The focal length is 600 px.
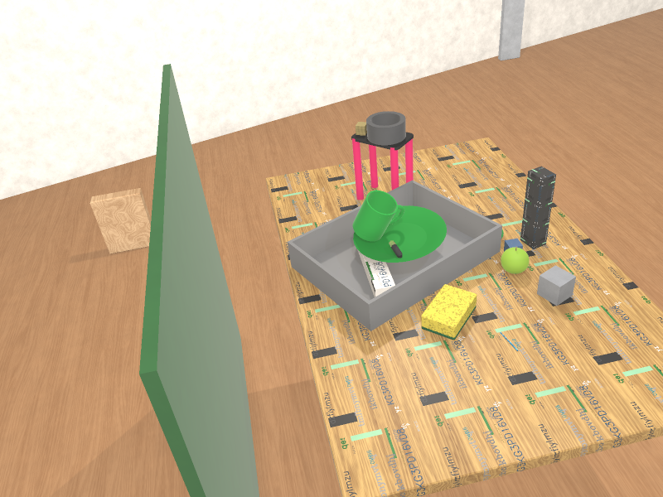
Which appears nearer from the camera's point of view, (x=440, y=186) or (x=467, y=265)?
(x=467, y=265)

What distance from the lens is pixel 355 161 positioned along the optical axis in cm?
159.3

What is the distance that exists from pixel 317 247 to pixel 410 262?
0.752 feet

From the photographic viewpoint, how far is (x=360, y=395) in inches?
43.53

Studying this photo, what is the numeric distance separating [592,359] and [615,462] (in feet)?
2.304

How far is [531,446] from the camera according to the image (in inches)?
38.80

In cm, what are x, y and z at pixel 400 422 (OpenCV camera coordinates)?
(12.2, 30.7, 104.8)

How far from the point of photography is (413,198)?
159.0 cm

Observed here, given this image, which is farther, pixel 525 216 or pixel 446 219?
pixel 446 219

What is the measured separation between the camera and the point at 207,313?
1288 millimetres

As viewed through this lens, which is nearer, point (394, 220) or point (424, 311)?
point (424, 311)

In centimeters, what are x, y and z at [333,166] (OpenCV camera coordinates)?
(0.6, -25.1, 183.1)

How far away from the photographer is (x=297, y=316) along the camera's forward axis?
2.238 meters

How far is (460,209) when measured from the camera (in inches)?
57.30

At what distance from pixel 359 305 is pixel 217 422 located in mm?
362

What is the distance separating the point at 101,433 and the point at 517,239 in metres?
1.400

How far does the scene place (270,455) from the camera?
176.1cm

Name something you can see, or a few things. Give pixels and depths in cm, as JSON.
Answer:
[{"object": "block", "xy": [556, 285], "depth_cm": 122.4}, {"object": "box", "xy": [537, 207], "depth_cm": 134.3}, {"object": "plate", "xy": [407, 236], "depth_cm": 141.2}]
